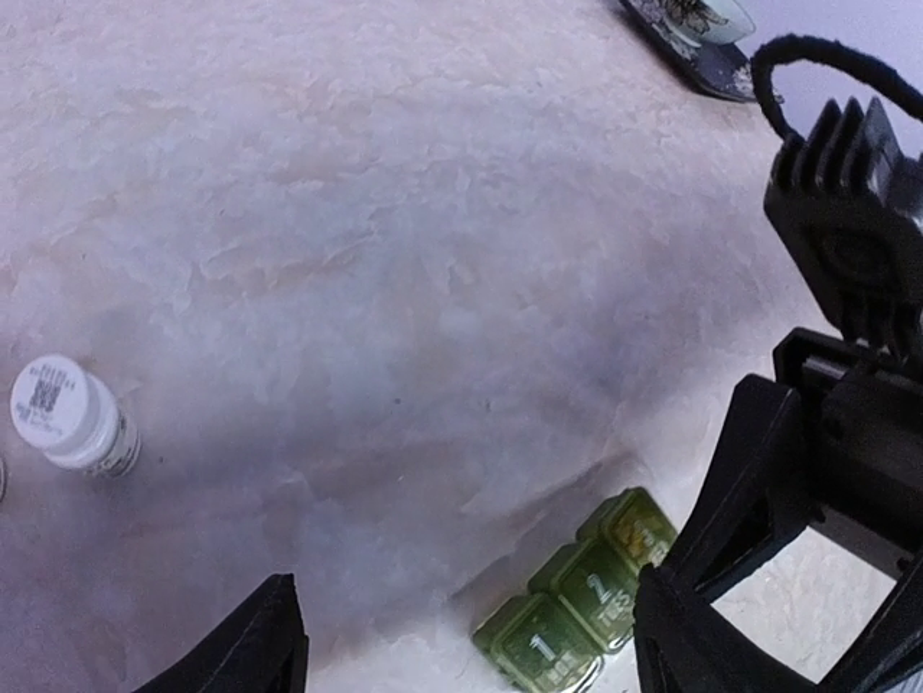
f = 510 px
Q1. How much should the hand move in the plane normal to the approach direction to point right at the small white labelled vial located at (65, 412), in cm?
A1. You'd move 10.4 centimetres left and 2.7 centimetres up.

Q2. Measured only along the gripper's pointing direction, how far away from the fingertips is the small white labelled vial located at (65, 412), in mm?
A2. Roughly 23 millimetres.

